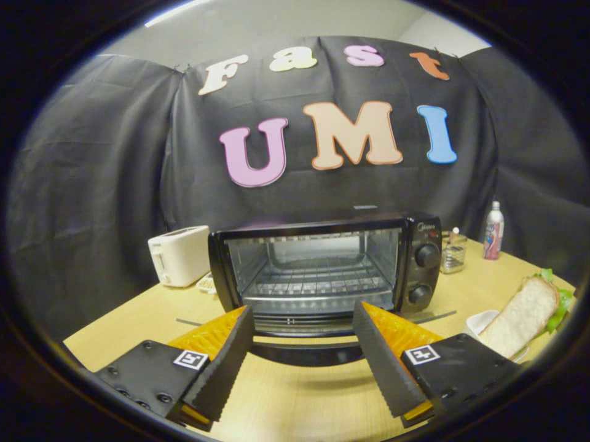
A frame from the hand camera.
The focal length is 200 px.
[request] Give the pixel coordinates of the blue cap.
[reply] I can't see the blue cap here.
[request] Point to a white toaster, then give the depth in metres.
[reply] (178, 255), 0.501 metres
[request] How far does the point at (153, 177) lie from the point of view of this shot in metres? Answer in a sentence.
[reply] The z-distance from the camera to the point at (153, 177) is 0.793 metres.
[request] Give the pixel coordinates of the toaster oven.
[reply] (326, 267)
